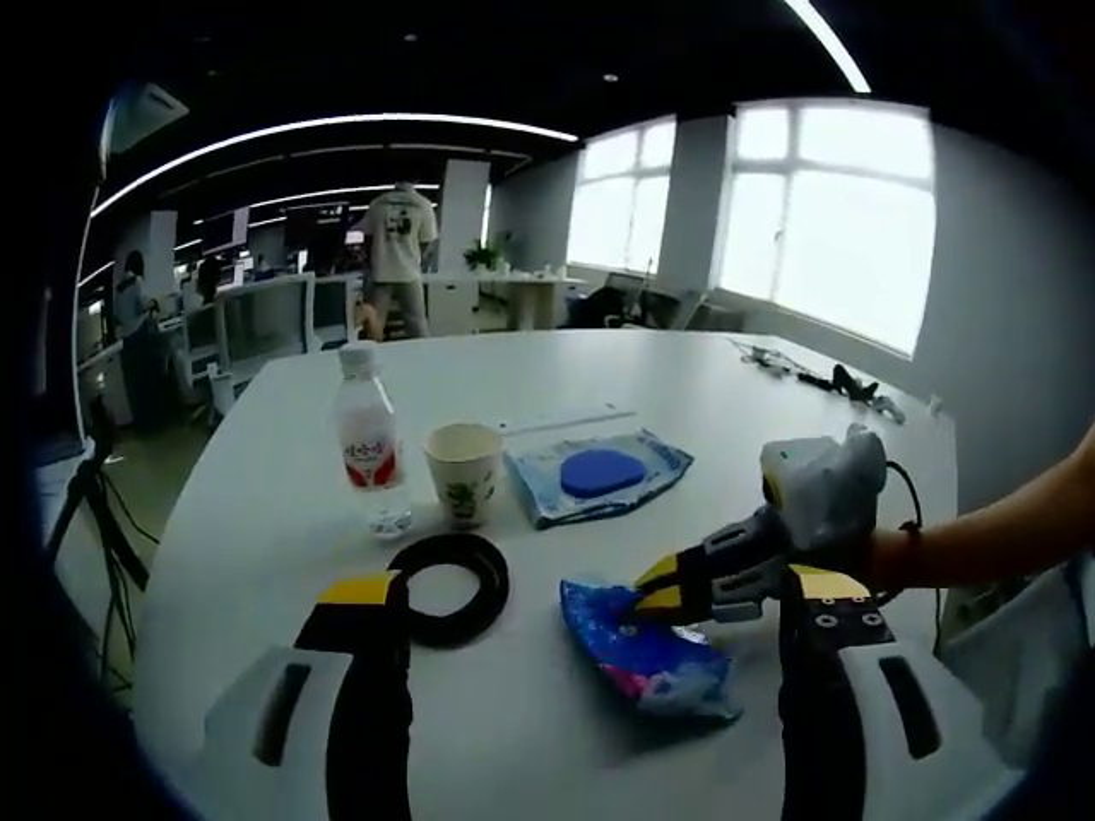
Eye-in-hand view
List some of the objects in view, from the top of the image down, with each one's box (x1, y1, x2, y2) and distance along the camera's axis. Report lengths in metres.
- green potted plant: [464, 239, 501, 270]; 3.245 m
- plastic water bottle: [335, 340, 411, 539]; 0.242 m
- white ruler: [484, 402, 636, 436]; 0.560 m
- paper cup: [424, 424, 501, 529]; 0.332 m
- blue plastic packet: [505, 429, 693, 529]; 0.402 m
- blue oval object: [559, 448, 647, 499]; 0.413 m
- black tape roll: [388, 534, 510, 648]; 0.287 m
- blue plastic packet: [559, 580, 741, 722]; 0.174 m

